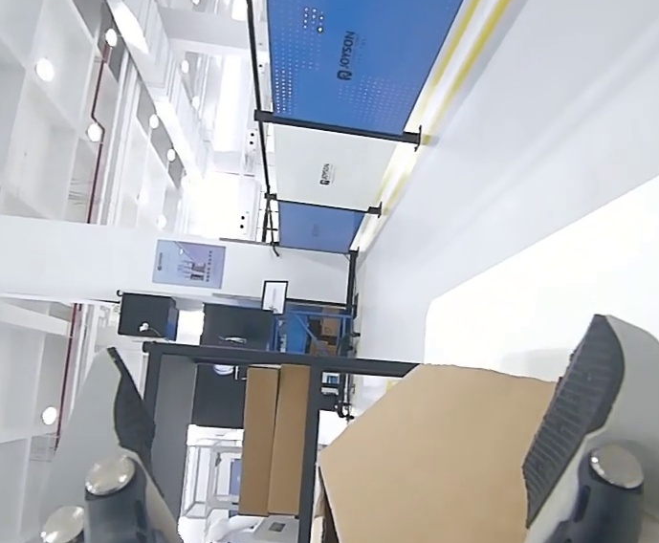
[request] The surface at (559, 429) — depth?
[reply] 8.5 cm
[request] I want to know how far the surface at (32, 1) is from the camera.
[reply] 442.6 cm
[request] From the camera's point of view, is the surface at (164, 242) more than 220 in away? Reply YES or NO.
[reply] NO
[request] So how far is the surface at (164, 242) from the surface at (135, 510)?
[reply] 393.6 cm
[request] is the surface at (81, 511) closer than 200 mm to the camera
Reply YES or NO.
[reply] YES
